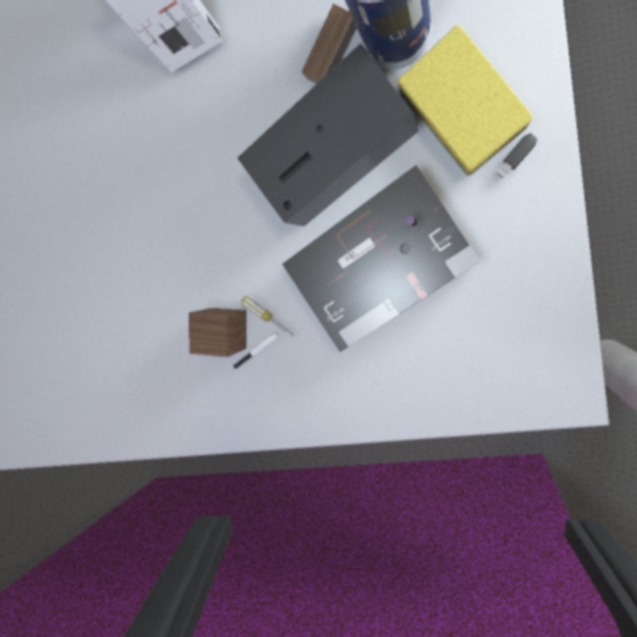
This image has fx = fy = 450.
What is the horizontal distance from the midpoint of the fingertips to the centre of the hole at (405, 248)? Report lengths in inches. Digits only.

3.1

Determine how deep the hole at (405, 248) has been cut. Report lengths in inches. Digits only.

0.4

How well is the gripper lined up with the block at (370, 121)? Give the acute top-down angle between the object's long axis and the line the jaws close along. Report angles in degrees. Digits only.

38

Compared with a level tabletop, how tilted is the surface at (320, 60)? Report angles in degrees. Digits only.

0

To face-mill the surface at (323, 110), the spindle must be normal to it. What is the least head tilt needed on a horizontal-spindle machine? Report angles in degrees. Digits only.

90

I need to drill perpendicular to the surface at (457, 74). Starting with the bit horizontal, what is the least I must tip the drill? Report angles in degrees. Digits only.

90

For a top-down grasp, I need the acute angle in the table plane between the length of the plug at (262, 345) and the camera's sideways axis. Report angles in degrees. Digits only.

38

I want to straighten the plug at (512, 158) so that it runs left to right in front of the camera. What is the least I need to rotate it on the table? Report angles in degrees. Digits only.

51

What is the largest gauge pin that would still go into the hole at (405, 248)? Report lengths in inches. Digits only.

0.4

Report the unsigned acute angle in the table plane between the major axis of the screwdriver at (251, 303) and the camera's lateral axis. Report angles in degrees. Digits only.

34

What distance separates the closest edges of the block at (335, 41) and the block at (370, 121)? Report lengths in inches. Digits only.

0.6

